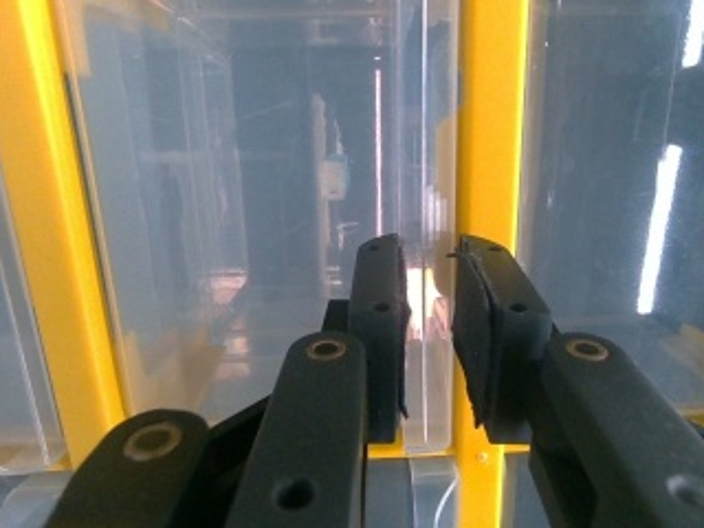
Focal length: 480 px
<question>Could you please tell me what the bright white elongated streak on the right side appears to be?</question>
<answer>A reflection of a light</answer>
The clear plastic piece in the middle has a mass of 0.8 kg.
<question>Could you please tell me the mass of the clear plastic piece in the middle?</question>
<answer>The clear plastic piece in the middle has a mass of 0.8 kg.</answer>
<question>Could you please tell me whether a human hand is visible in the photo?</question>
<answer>No, there is no human hand visible in the photo.</answer>
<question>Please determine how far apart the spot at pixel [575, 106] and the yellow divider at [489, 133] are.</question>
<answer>8.9 cm</answer>
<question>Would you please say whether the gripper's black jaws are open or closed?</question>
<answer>The gripper's black jaws are slightly open.</answer>
